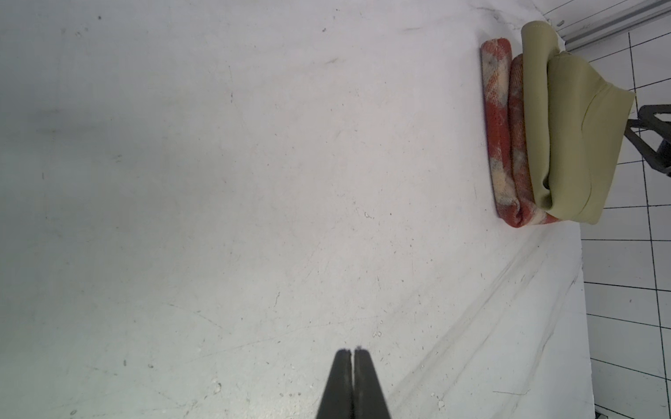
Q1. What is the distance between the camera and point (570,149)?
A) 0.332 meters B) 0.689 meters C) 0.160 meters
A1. A

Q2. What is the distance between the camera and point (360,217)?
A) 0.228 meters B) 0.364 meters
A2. A

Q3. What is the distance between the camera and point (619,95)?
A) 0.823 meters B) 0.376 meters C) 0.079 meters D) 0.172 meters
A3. B

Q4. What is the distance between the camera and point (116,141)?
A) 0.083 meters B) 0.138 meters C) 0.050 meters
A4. B

